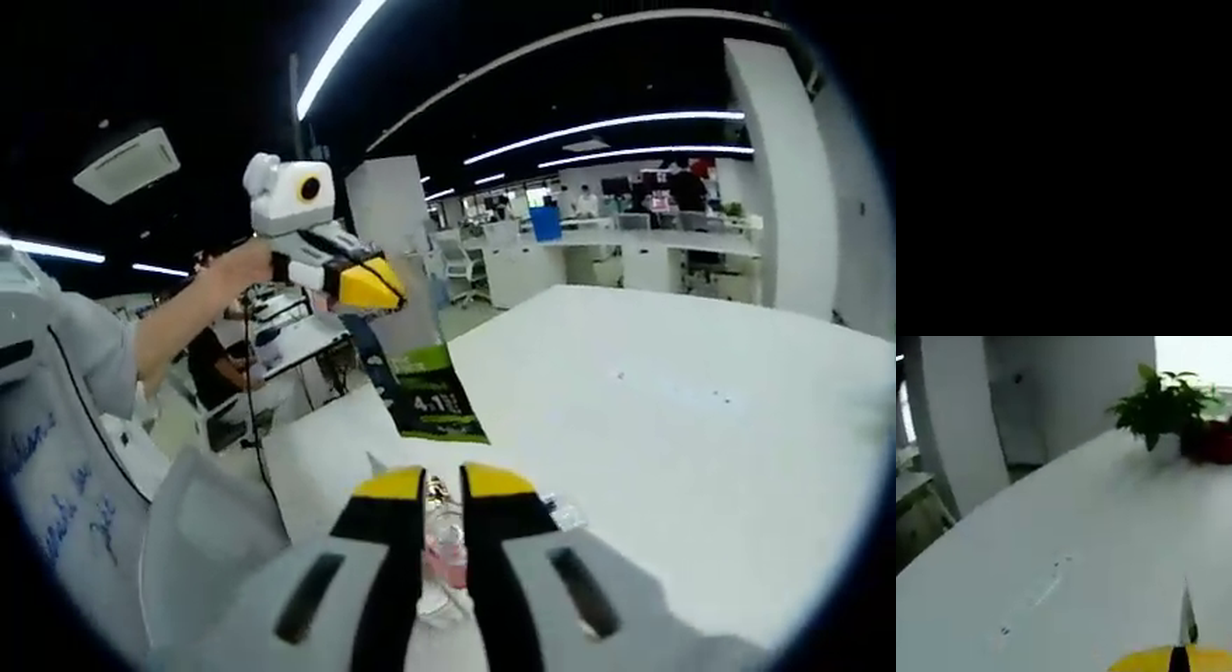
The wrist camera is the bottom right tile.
I wonder if pixel (1083, 383) is further away from the camera than the white table at pixel (1065, 585). (yes/no)
Yes.
distance from camera to pixel (1005, 450) in mm? Reply in plain English.
From where the picture was taken, pixel (1005, 450) is about 3486 millimeters away.
In this photo, does pixel (1215, 398) lie less than 400 millimeters from the point the shot was taken from? (yes/no)
No.
Identify the one closer to the camera: pixel (1120, 562) or pixel (1088, 476). Reply in plain English.
From the camera's viewpoint, the closer of pixel (1120, 562) and pixel (1088, 476) is pixel (1120, 562).
Give the depth of pixel (1053, 434) relative to the camera. Report lengths in mm. Reply in plain English.
Pixel (1053, 434) has a depth from the camera of 3053 millimeters.
How far is pixel (1133, 666) from where the picture was taken in mm? Reply in plain English.
Seen from the camera, pixel (1133, 666) lies at a depth of 82 millimeters.
For the log: distance between the white table at pixel (1065, 585) and pixel (1083, 383) in mm? Reply in plain English.
Pixel (1083, 383) lies at a distance from the white table at pixel (1065, 585) of about 2408 millimeters.
Straight-line distance, pixel (1088, 476) to pixel (1053, 434) in mm? Reply in plain English.
Measured in 3D, the distance from pixel (1088, 476) to pixel (1053, 434) is 2118 millimeters.
